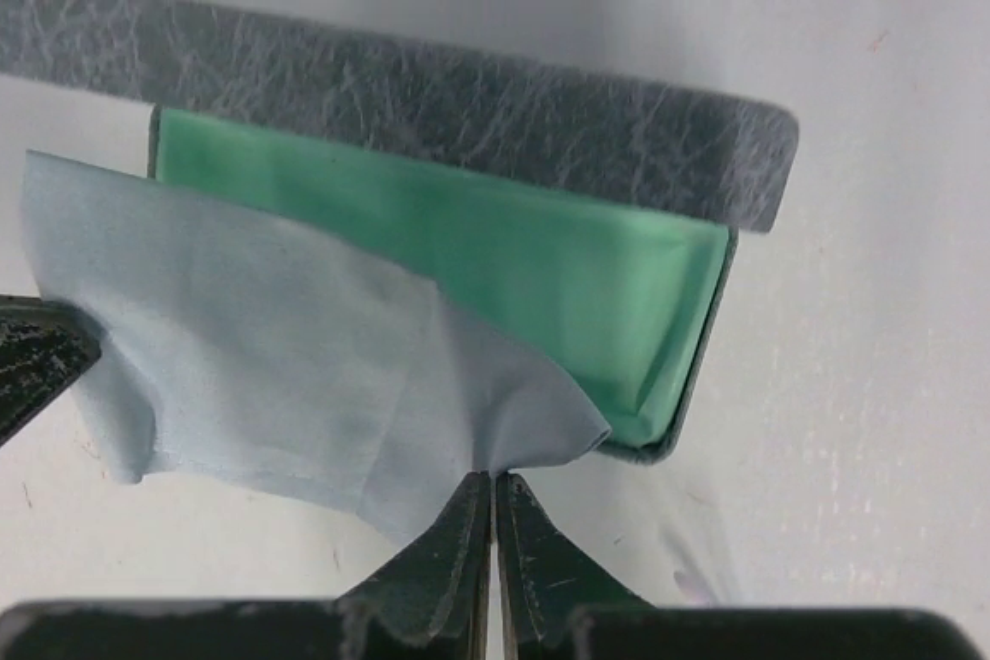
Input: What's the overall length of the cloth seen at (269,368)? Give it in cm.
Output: About 11 cm, I think.
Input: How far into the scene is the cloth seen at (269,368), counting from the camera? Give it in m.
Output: Around 0.15 m.
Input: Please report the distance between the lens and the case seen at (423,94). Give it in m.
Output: I'd say 0.10 m.
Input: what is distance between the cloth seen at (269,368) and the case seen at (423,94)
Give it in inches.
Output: Roughly 3 in in a straight line.
